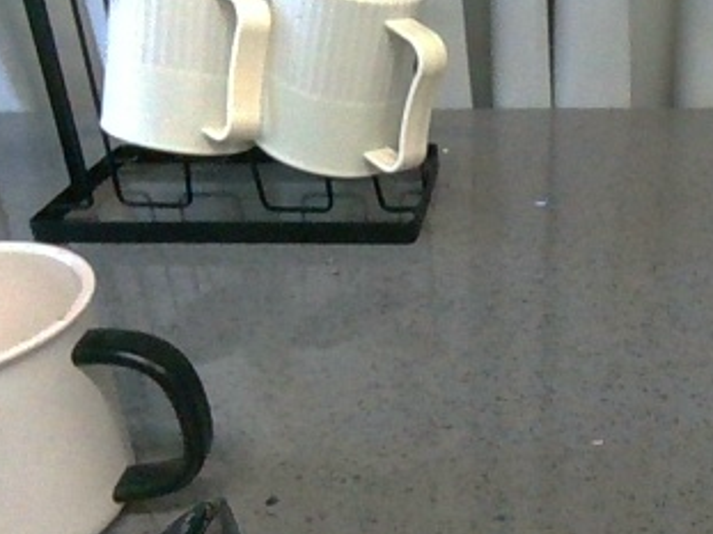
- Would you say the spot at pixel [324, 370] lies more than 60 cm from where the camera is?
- no
